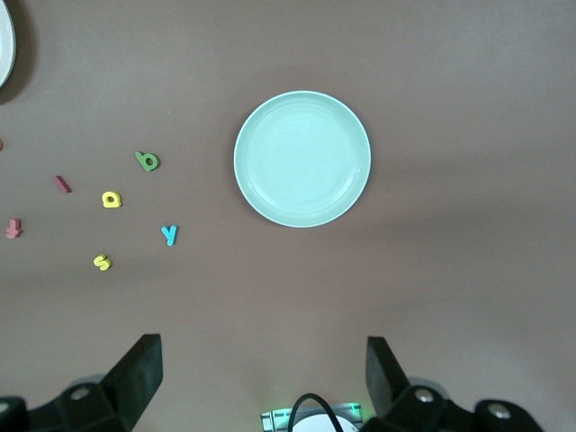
Width of the blue plate located at 302,146 please. I need it in metres.
0.198 m
The blue plate located at 302,146 is how far from the camera in metres?
0.519 m
